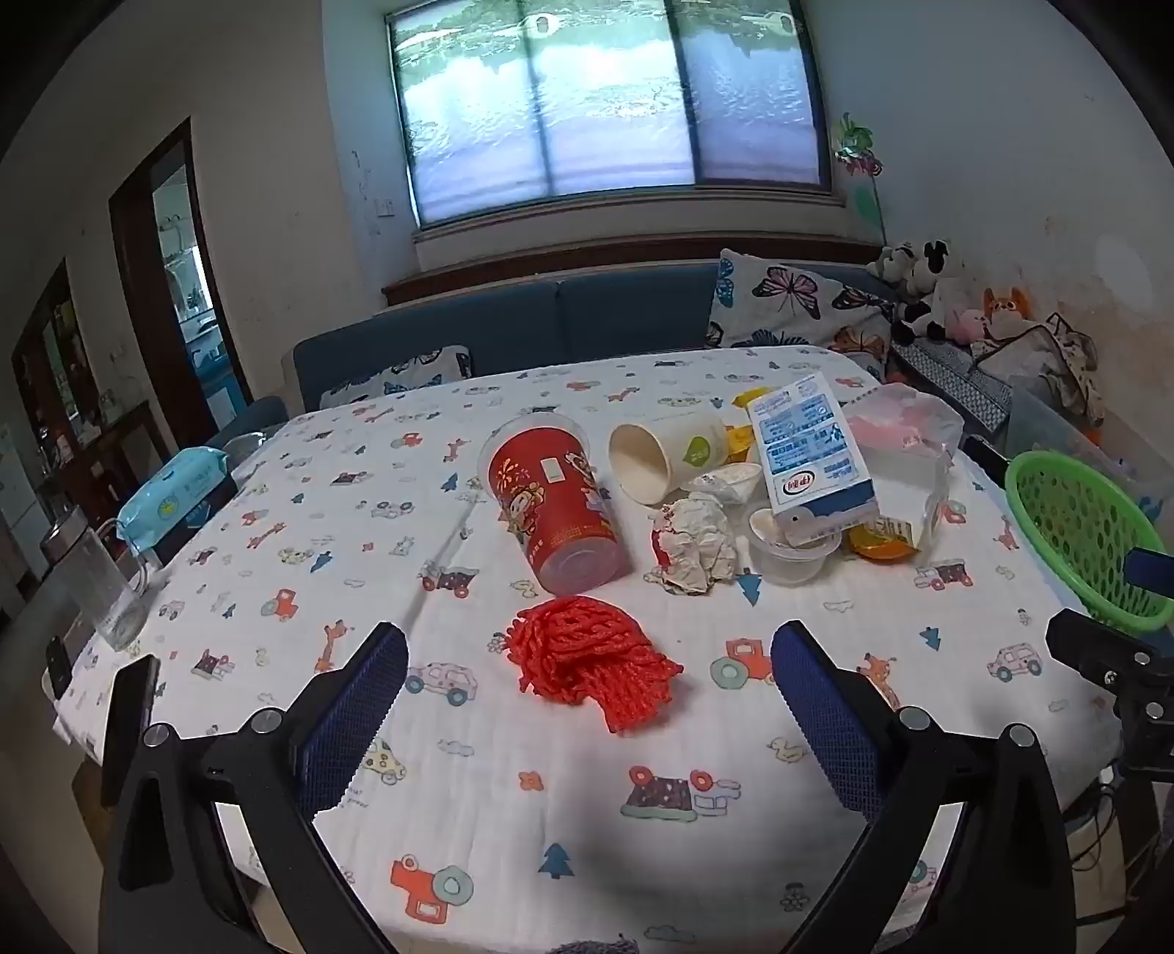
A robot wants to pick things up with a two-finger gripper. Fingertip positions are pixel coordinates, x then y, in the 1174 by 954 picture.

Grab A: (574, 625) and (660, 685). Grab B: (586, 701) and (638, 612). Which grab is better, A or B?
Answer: B

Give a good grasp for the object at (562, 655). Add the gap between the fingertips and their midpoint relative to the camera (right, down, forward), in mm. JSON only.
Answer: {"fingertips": [[546, 718], [632, 608]], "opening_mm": 82, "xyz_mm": [4, 84, 226]}

